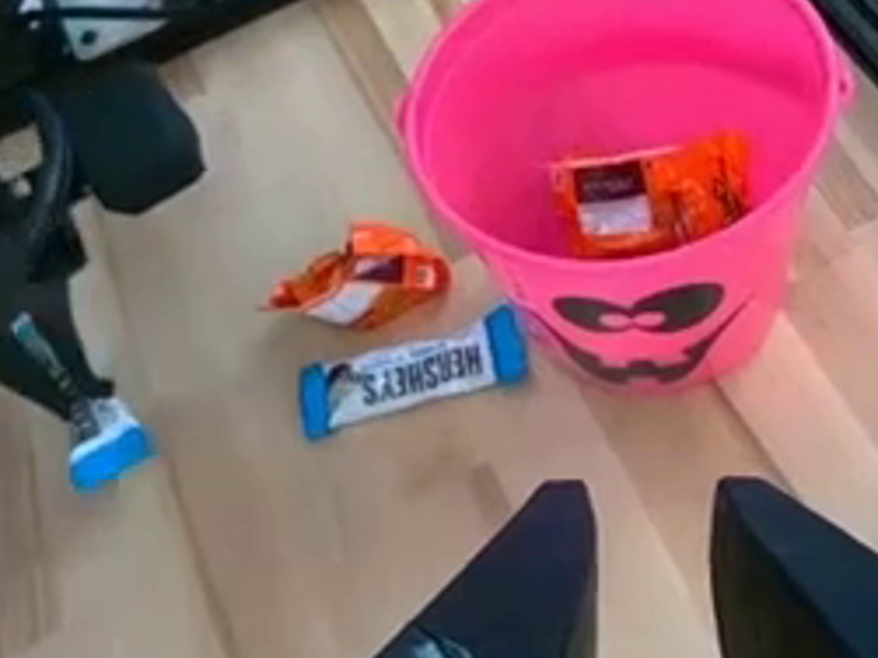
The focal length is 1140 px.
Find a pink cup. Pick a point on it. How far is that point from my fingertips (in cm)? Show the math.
Where the fingertips would meet: pixel (684, 542), depth ≈ 10.9 cm
Pink cup: pixel (641, 43), depth ≈ 44.9 cm
Forward = object depth - fingertip depth = 44.9 - 10.9 = 34.0 cm
Right of the fingertips ≈ 1.6 cm
Down from the fingertips ≈ -13.8 cm
Total distance = √(forward² + right² + down²) = √(34.0² + 1.6² + (-13.8)²) = 36.7 cm
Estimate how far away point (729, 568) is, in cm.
9.9
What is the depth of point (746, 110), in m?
0.445
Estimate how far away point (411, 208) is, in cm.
52.1
